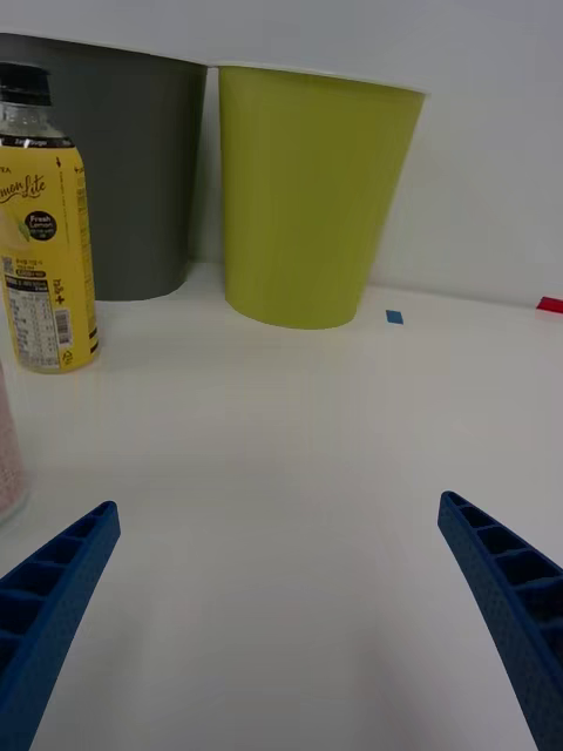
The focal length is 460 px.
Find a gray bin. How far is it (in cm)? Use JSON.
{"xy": [137, 136], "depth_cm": 41.2}
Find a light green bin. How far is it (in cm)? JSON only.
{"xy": [307, 189], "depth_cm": 40.8}
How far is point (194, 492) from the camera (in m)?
0.279
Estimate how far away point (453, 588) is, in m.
0.243
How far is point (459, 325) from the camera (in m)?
0.556
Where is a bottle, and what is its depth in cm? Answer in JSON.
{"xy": [46, 259], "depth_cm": 31.5}
